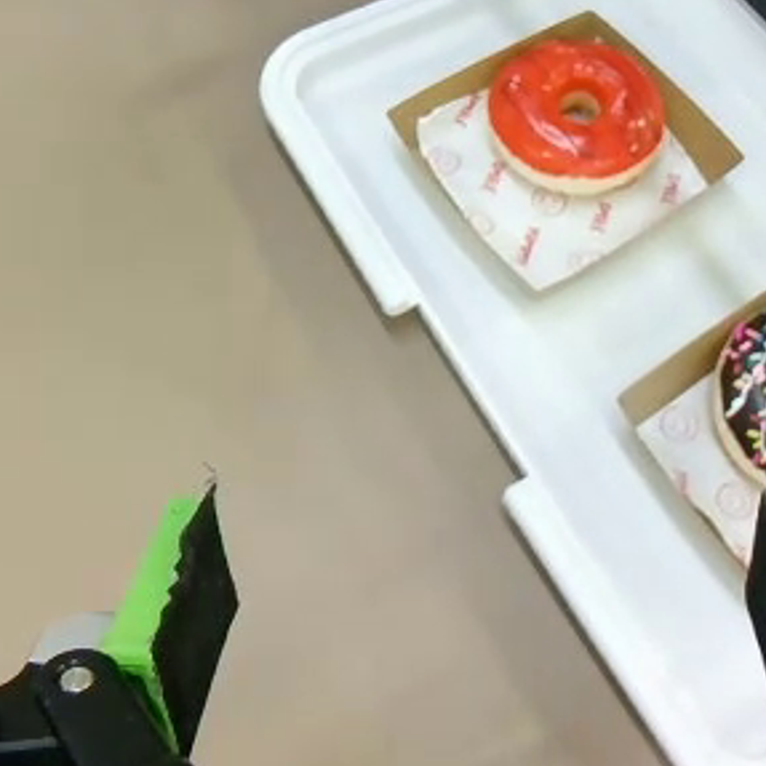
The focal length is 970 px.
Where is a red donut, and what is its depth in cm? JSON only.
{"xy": [577, 108], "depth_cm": 49.9}
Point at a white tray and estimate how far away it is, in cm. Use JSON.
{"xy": [647, 580], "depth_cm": 40.2}
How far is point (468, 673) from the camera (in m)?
0.387
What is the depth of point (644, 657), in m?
0.372
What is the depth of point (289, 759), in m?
0.364
